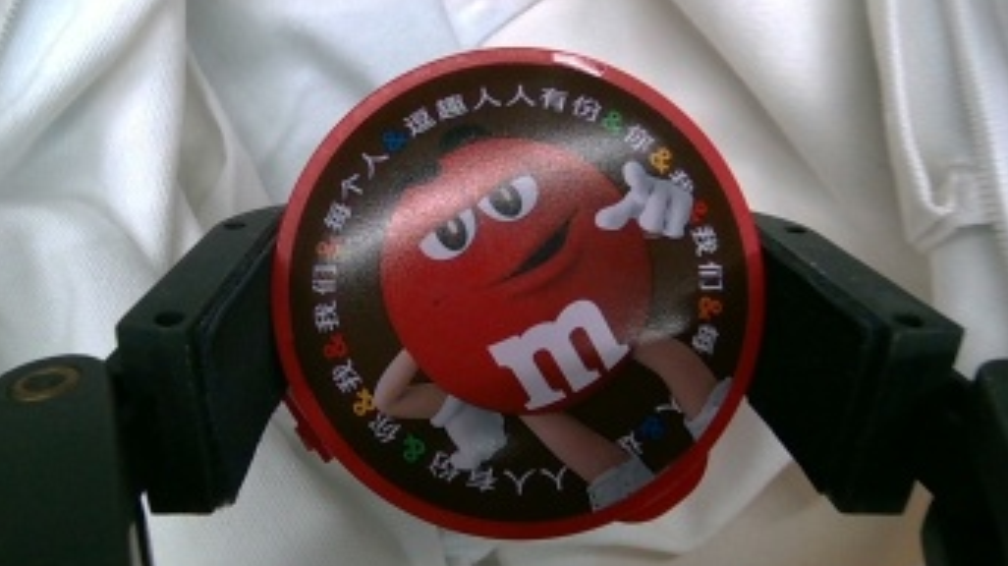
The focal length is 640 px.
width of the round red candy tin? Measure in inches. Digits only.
2.3
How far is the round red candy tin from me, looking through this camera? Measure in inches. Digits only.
2.9
